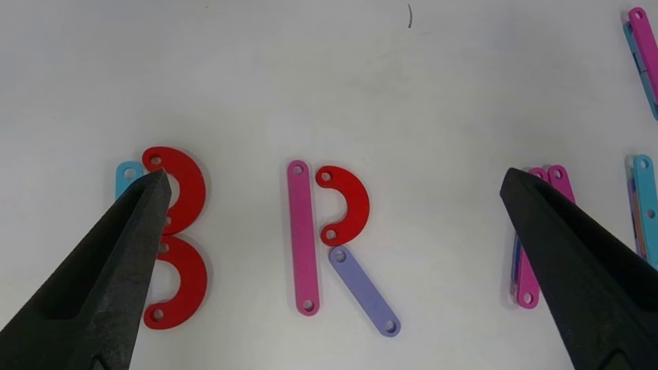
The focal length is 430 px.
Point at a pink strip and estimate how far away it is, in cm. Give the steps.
Pixel: (306, 281)
Edge pixels: (298, 160), (308, 315)
Span in the image = √((308 - 298)² + (315 - 160)²) = 155 px
Actual span ≈ 13.0 cm
Distance = focal length · actual span / span in the image = 430 · 13.0 / 155 = 36.1 cm
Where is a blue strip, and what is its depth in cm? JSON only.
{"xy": [643, 165], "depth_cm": 42.3}
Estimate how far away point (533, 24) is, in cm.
44.9
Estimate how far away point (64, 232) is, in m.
0.329
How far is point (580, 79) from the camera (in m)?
0.442
